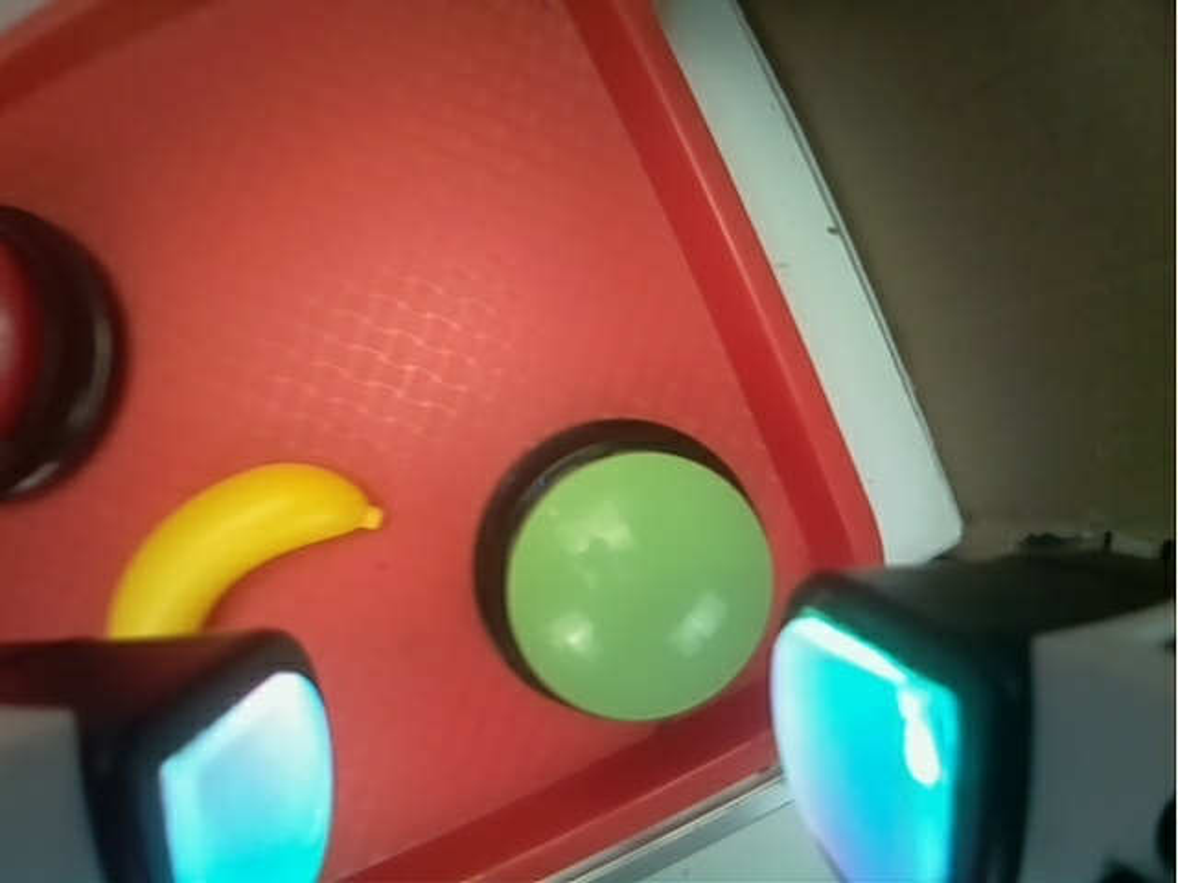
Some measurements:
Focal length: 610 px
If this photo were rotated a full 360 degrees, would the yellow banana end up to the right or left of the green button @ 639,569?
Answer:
Left
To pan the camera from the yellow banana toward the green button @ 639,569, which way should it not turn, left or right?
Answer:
Left
